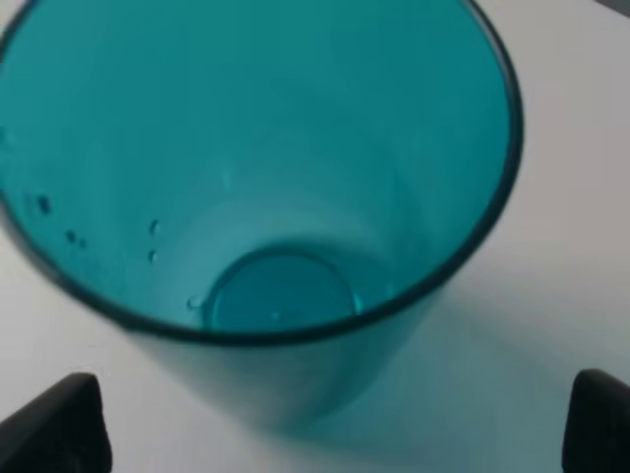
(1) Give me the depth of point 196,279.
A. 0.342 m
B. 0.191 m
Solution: B.
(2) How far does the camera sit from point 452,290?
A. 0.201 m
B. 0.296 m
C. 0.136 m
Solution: A.
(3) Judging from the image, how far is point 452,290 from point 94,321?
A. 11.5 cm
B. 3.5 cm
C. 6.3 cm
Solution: A.
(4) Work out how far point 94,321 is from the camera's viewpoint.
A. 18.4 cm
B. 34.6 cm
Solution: A.
